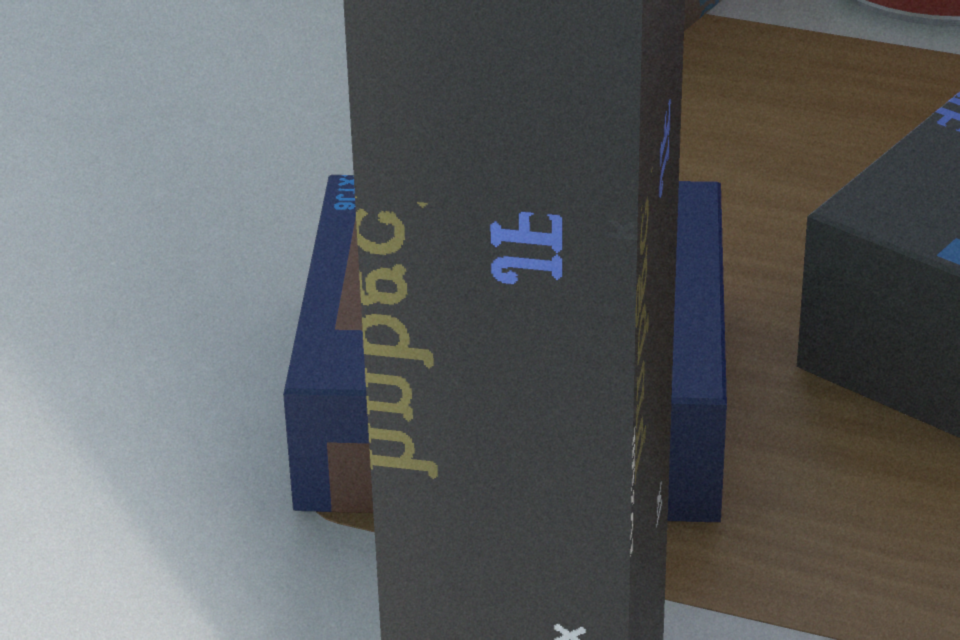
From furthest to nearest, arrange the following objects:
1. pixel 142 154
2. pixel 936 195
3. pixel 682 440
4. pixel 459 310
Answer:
pixel 142 154, pixel 936 195, pixel 682 440, pixel 459 310

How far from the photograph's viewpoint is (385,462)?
339mm

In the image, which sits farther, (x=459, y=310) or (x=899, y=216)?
(x=899, y=216)

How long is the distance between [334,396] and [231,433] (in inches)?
1.74

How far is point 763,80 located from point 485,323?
0.897 feet

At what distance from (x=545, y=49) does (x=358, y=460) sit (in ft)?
0.549

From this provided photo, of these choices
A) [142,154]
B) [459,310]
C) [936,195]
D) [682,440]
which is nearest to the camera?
[459,310]

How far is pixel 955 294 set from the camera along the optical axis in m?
0.455

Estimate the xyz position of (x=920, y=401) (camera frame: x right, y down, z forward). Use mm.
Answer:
(84, 16, 473)

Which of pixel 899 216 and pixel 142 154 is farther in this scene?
pixel 142 154

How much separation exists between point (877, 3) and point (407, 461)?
0.298 metres

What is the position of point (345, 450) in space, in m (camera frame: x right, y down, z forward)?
(-0.024, 0.024, 0.449)

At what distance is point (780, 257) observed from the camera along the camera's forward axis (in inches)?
20.57

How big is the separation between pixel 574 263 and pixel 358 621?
140mm

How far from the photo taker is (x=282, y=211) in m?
0.541

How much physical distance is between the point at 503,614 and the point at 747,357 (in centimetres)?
15.5

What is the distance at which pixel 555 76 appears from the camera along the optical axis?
0.298 m

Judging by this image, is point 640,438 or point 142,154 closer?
point 640,438

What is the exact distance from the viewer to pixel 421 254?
317mm

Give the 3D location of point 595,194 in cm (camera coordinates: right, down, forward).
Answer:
(1.4, -1.6, 30.7)

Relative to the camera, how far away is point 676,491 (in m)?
0.449

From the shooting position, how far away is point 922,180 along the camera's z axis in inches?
18.78

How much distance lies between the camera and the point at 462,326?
12.71 inches
